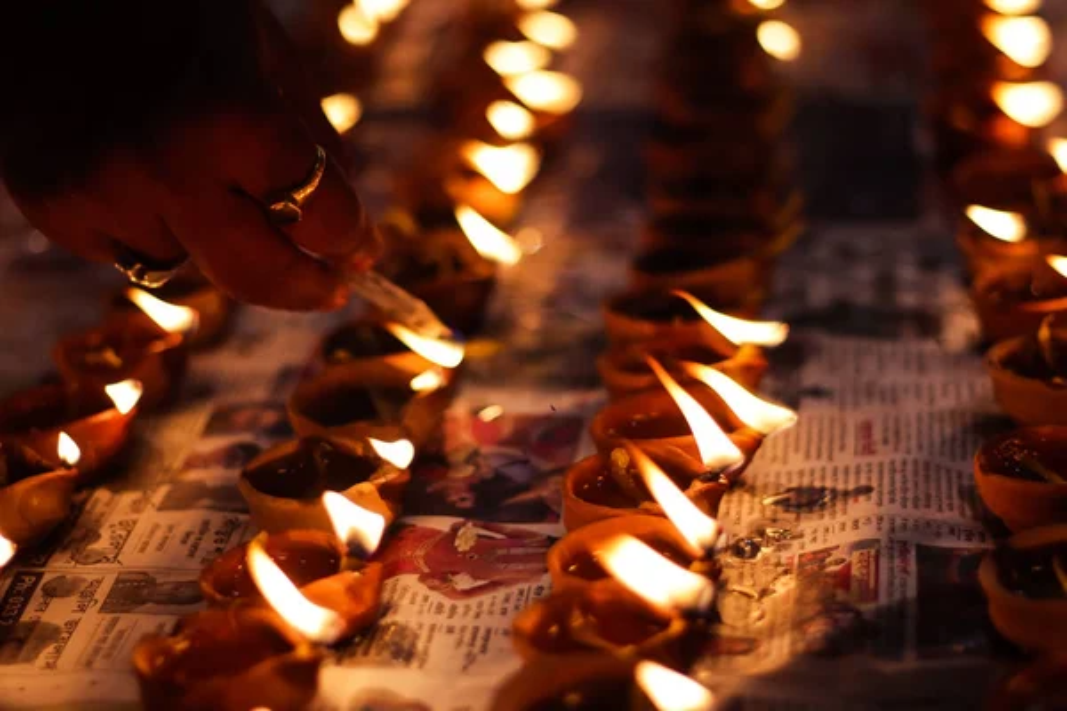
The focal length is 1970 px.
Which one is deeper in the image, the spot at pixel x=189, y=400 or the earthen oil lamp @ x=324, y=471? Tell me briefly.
The spot at pixel x=189, y=400 is further.
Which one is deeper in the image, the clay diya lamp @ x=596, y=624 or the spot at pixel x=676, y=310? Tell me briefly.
The spot at pixel x=676, y=310 is further.
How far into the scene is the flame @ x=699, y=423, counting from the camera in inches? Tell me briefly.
Maybe 27.6 inches.
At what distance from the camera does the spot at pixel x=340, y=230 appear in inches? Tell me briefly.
Roughly 28.6 inches.
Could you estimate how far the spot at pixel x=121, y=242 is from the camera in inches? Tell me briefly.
Looks like 28.5 inches.
